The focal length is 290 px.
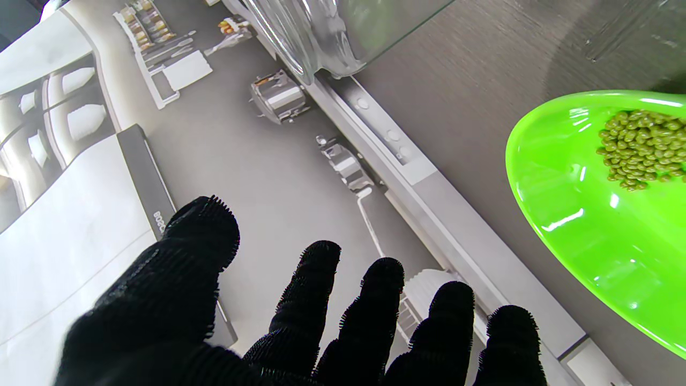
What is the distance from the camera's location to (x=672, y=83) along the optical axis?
14.0cm

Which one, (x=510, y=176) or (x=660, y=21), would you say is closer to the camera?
(x=660, y=21)

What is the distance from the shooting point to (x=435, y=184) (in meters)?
0.507

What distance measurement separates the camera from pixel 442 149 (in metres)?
0.448

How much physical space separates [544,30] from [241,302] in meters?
0.474

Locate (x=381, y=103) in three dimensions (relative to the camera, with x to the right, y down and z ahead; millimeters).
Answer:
(91, -196, 565)

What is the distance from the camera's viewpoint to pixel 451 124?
0.372 m

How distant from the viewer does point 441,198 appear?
1.626 ft

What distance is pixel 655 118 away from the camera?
5.59 inches

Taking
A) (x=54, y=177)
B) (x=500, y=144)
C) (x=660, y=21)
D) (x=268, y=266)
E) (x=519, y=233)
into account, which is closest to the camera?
(x=660, y=21)

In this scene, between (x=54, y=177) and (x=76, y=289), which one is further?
(x=54, y=177)

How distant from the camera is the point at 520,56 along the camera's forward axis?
213mm

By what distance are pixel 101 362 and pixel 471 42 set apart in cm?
30.2

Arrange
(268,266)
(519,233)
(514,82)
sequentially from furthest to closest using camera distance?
1. (268,266)
2. (519,233)
3. (514,82)

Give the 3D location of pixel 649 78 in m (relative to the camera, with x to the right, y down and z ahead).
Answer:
(0.163, -0.066, 0.148)

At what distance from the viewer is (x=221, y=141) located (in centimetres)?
58.9

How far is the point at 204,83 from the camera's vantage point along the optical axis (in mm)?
659

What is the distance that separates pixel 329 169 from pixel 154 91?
46.5 centimetres

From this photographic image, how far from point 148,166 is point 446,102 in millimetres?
556

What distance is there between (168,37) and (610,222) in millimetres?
937

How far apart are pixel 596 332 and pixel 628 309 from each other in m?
0.246

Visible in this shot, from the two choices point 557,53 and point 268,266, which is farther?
point 268,266

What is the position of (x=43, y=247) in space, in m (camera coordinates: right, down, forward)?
(-0.583, 0.084, 0.577)
